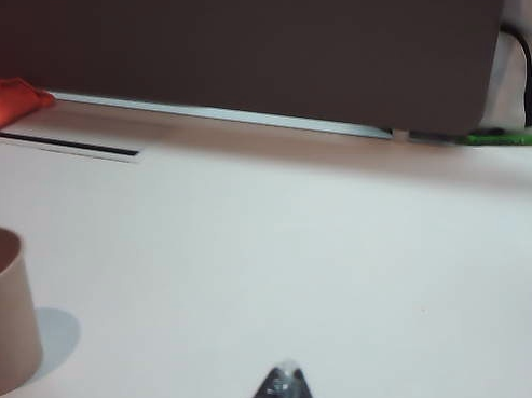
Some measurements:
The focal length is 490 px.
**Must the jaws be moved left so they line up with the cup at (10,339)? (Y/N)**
Y

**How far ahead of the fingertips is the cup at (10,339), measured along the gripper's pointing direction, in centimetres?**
14.4 centimetres

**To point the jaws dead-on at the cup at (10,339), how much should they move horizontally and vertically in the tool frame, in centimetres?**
19.6 centimetres left / 16.5 centimetres down

